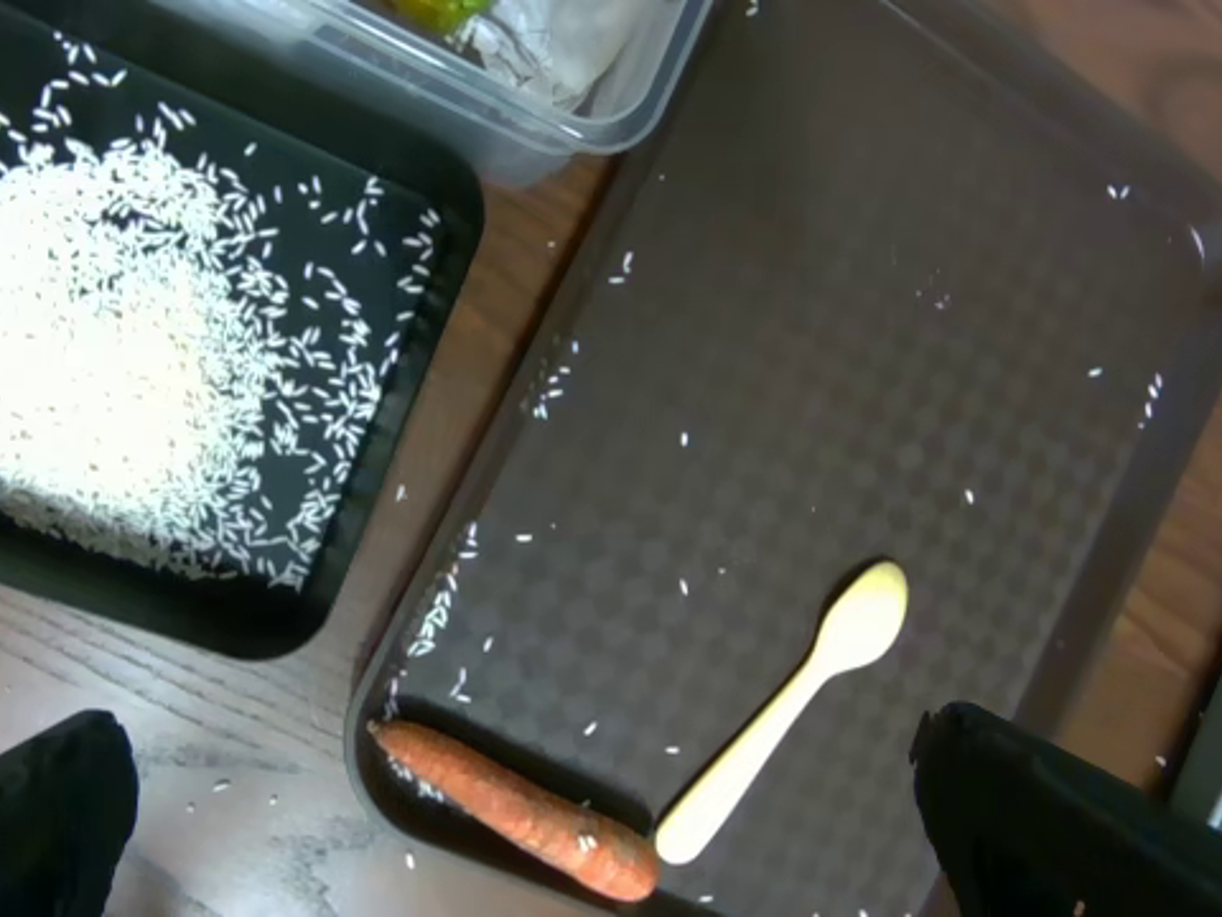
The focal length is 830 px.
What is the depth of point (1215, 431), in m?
0.404
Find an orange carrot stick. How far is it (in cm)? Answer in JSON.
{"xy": [581, 841], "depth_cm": 32.5}
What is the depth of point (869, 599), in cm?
36.2
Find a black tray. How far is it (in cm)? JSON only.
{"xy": [922, 240], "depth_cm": 36.2}
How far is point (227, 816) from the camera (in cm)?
31.7
